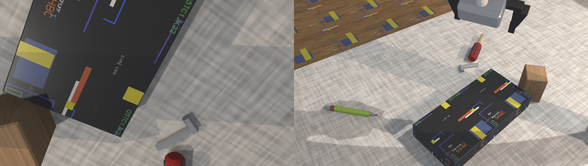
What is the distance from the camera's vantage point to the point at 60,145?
316 millimetres

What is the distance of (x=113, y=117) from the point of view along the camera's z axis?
0.26m

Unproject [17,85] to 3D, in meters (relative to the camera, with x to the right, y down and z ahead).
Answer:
(-0.101, 0.002, 0.247)

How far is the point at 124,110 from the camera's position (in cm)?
26.0

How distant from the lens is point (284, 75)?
0.29 m

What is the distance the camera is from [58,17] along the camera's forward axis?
22.5 centimetres

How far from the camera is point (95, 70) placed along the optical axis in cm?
24.4

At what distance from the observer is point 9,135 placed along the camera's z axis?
0.23 meters

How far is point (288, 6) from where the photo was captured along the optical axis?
0.876 feet

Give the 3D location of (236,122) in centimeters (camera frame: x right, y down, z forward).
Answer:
(8.6, 3.8, 31.3)

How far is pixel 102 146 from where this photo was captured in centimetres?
31.9
